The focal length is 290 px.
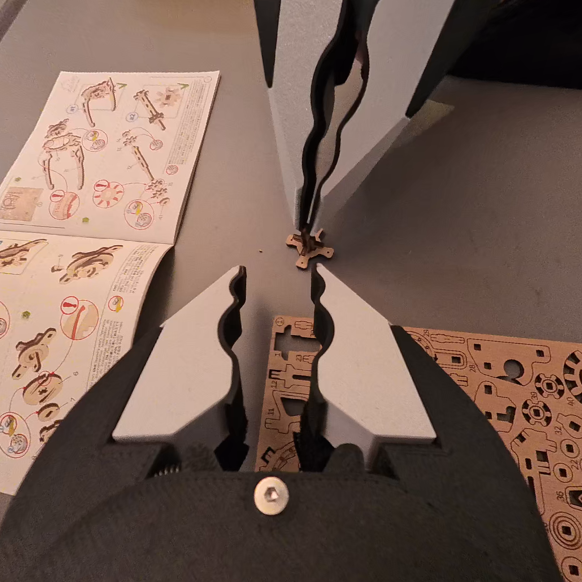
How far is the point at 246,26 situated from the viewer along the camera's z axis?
24.9 centimetres

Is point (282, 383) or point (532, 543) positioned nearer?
point (532, 543)

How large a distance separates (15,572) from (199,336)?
5.7cm

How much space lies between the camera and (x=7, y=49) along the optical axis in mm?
261

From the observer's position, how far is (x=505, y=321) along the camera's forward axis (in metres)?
0.159

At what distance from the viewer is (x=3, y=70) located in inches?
9.91

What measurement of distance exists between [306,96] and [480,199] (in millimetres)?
127

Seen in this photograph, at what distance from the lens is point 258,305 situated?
0.170 metres

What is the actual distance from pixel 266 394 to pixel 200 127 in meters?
0.195

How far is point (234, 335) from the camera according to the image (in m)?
0.108

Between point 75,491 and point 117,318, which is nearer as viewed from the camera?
point 75,491

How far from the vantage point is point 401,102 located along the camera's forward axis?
4.55 inches

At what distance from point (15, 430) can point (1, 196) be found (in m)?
0.164

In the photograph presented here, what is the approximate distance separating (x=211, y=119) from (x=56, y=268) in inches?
5.88

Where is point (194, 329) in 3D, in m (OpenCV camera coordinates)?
(-0.031, 0.012, 0.092)

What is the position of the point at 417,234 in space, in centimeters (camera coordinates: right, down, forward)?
(7.6, -3.4, 17.9)

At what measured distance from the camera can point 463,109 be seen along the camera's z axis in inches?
8.13

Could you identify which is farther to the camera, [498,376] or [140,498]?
[498,376]

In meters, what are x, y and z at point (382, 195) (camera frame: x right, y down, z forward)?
(0.058, -0.061, 0.189)

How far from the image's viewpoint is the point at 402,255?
175 mm

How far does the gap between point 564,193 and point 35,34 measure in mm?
449
